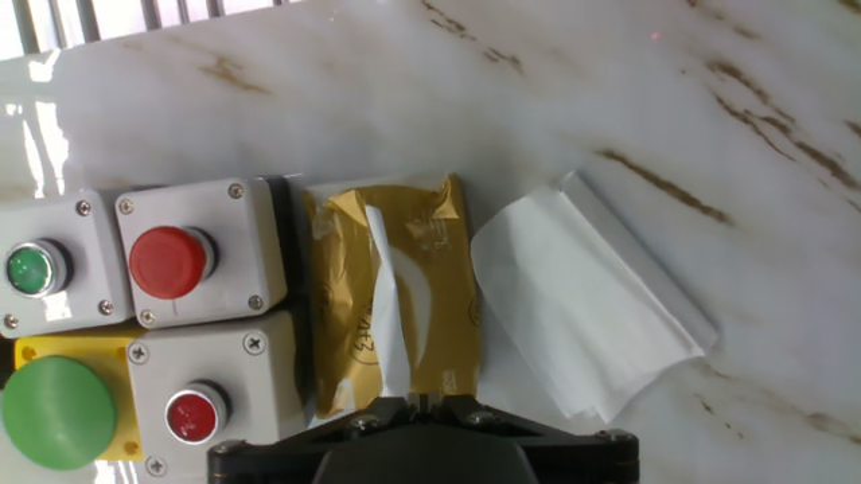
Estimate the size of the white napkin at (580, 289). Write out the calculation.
Real size: about 13.5 cm
Opposite edges: (519, 201), (647, 384)
Size in pixels = sqrt((647 - 519)^2 + (384 - 201)^2) = 223 px
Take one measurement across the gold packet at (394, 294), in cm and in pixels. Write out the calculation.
Real size: about 9.3 cm
Opposite edges: (313, 302), (475, 288)
Size in pixels = sqrt((475 - 313)^2 + (302 - 288)^2) = 163 px
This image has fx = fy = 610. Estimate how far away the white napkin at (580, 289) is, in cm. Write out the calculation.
Depth = focal length * real size / size in pixels = 610 * 13.5 / 223 = 36.9 cm
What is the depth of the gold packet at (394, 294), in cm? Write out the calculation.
Depth = focal length * real size / size in pixels = 610 * 9.3 / 163 = 34.8 cm
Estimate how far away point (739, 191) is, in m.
0.36
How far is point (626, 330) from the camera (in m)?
0.36
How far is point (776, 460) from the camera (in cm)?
37.4
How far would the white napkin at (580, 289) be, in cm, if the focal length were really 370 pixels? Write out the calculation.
Depth = focal length * real size / size in pixels = 370 * 13.5 / 223 = 22.4 cm
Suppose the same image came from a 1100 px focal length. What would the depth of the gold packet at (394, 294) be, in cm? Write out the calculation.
Depth = focal length * real size / size in pixels = 1100 * 9.3 / 163 = 62.8 cm
